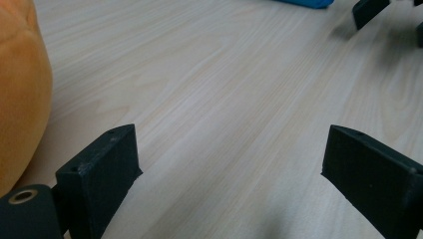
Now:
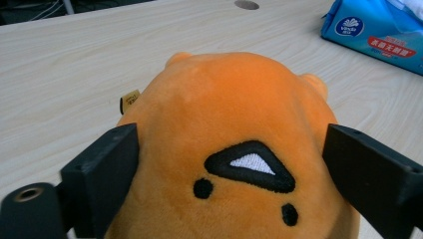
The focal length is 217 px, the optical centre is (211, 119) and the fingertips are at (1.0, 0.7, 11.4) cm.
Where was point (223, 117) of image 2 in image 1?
out of view
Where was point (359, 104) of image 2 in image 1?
[211, 40]
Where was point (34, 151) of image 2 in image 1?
out of view
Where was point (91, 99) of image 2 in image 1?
out of view
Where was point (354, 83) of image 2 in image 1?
[213, 21]
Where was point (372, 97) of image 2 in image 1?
[229, 31]
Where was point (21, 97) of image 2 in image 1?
out of view
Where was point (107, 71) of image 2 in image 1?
out of view
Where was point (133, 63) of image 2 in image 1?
out of view
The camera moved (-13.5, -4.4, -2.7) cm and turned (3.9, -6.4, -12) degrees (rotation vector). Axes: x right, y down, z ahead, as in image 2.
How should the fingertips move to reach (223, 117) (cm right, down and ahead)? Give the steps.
Same point in image 1: out of view, so can't triangulate
Depth by eye ≈ 7.8 cm
Right of the camera = (x - centre x) · depth / focal length = (223 - 211) · 7.8 / 217 = 0.4 cm
Down from the camera = (y - centre y) · depth / focal length = (117 - 119) · 7.8 / 217 = -0.1 cm
From the fingertips = (right, down, depth) - fingertips = (0.4, -0.1, 7.8) - (1.0, 0.7, 11.4) = (-0.6, -0.8, -3.6) cm
Would the fingertips close on that exact spot? no
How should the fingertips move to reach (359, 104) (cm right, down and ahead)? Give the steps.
Same point in image 1: (211, 40)
Lens distortion: small
With the camera's turn undone = (211, 40) rotated by (-3.9, 6.4, 12) degrees = (250, 60)
Parallax in x = 250 - 359 = -109 px
Pixels from centre = 250 - 211 = 39 px
Depth = (focal length · move right - pixels from centre · move ahead) / parallax = (217 · (-13.5) - 39 · (-2.7)) / (-109) = (-2929.5 - (-105.3)) / (-109) = -2824.2 / (-109) = 25.9 cm
Right of the camera ≈ 17.8 cm
Down from the camera ≈ -1.9 cm
From the fingertips = (right, down, depth) - fingertips = (17.8, -1.9, 25.9) - (1.0, 0.7, 11.4) = (16.8, -2.6, 14.5) cm
Would the fingertips close on that exact spot? no
